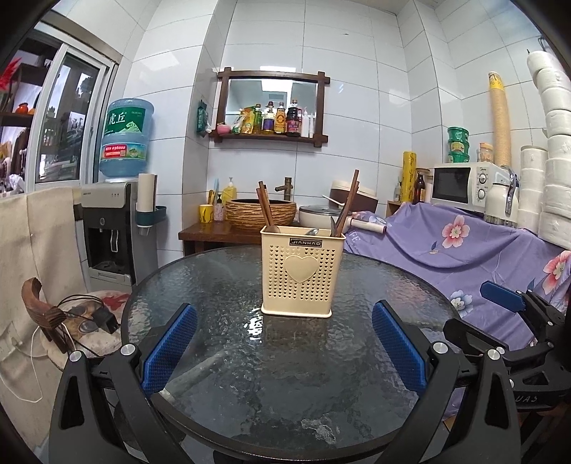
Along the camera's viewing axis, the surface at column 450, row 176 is 914 millimetres out.
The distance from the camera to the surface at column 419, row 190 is 1141 millimetres.
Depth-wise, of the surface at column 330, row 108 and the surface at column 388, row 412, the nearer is the surface at column 388, row 412.
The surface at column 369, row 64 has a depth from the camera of 1210 millimetres.
